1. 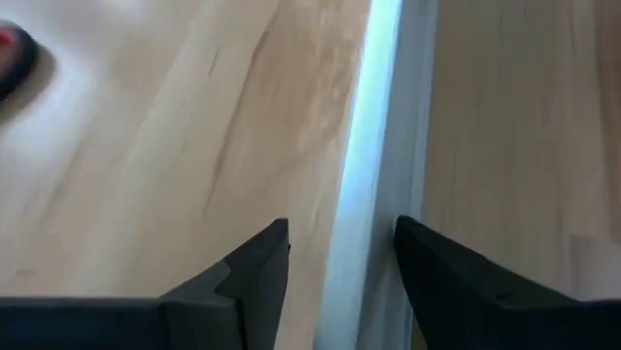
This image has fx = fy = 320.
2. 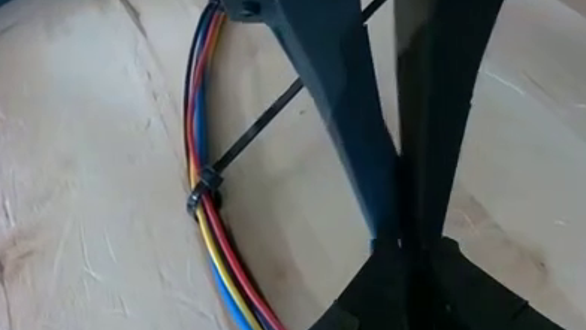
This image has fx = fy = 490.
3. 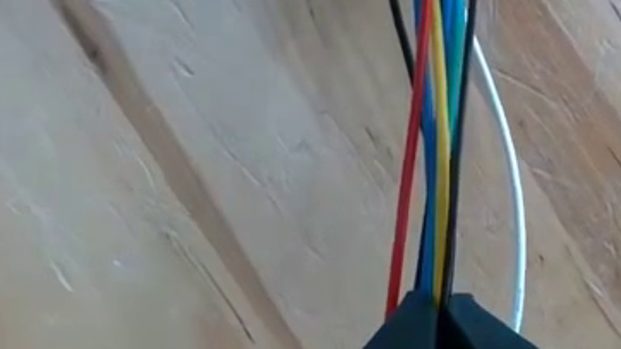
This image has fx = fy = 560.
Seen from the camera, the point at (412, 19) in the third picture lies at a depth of 6.2 inches.
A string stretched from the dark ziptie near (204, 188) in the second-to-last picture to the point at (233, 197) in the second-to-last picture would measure 0.5 inches.
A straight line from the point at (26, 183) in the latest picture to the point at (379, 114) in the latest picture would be 4.1 inches long.
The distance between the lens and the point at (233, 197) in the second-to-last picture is 7.9 inches.
